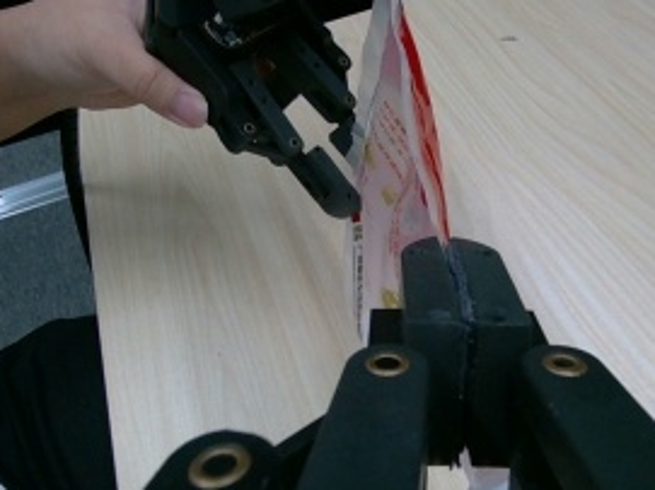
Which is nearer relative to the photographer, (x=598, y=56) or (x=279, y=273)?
(x=279, y=273)

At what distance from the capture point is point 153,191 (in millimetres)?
416

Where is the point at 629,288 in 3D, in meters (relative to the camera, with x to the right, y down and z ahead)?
(0.183, 0.026, 0.296)

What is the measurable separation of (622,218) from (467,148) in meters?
0.122

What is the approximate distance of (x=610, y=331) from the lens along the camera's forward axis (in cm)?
28.4

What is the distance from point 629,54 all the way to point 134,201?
1.384 ft

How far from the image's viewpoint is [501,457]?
3.13 inches

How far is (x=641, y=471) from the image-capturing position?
0.050 metres

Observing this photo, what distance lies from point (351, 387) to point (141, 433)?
10.74 inches

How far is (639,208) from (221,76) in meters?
0.274

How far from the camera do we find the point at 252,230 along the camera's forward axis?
1.234 ft

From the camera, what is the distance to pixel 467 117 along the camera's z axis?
406 mm

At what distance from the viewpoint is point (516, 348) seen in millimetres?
77

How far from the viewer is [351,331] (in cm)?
31.5

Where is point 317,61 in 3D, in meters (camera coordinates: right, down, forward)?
(-0.004, -0.094, 0.271)

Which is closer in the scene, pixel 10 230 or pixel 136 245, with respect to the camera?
pixel 136 245

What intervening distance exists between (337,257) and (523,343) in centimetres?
27.4

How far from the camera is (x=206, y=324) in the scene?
33.8 cm

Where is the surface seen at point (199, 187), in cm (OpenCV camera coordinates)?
(-9.4, -4.3, 41.1)

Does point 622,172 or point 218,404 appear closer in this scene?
point 218,404

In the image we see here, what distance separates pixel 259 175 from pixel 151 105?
0.159 metres

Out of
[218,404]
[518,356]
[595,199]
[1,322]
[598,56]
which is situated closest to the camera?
[518,356]

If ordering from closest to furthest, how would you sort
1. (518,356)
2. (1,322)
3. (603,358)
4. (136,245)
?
(518,356) < (603,358) < (136,245) < (1,322)
